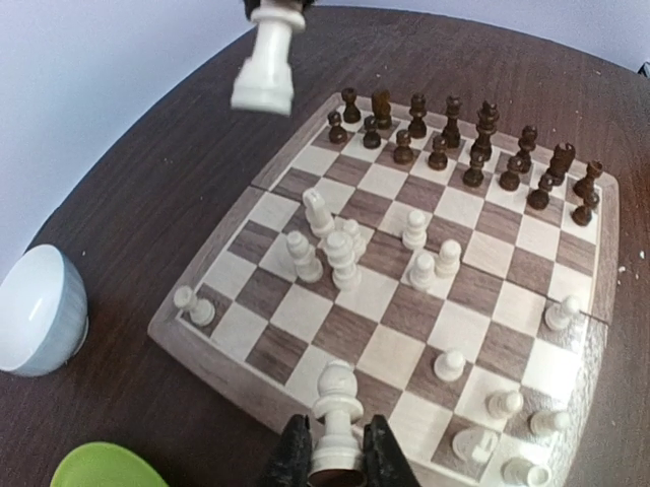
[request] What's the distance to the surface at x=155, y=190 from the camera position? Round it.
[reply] 33 centimeters
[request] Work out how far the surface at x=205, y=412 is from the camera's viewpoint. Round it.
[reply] 21 centimeters
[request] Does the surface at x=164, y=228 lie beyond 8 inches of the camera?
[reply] yes
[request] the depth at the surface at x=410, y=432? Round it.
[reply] 16 centimeters
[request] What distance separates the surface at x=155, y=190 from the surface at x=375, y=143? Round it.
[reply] 24 centimeters
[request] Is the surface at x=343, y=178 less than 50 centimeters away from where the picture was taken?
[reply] yes
